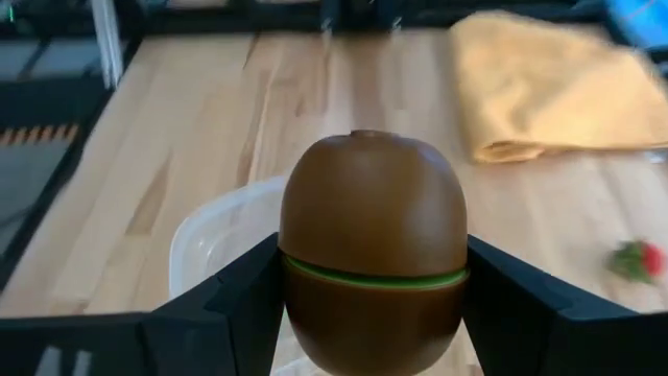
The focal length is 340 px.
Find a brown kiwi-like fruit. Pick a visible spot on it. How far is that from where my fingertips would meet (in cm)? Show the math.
Where the fingertips would meet: at (372, 247), depth ≈ 10.9 cm
Brown kiwi-like fruit: at (372, 233), depth ≈ 7.8 cm
Ahead = object depth - fingertip depth = 7.8 - 10.9 = -3.1 cm
Right of the fingertips ≈ -0.3 cm
Down from the fingertips ≈ -0.8 cm
Distance = sqrt(ahead^2 + right^2 + down^2) = sqrt((-3.1)^2 + (-0.3)^2 + (-0.8)^2) = 3.2 cm
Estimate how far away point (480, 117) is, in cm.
38.5
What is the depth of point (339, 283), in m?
0.079
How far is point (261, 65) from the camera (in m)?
0.500
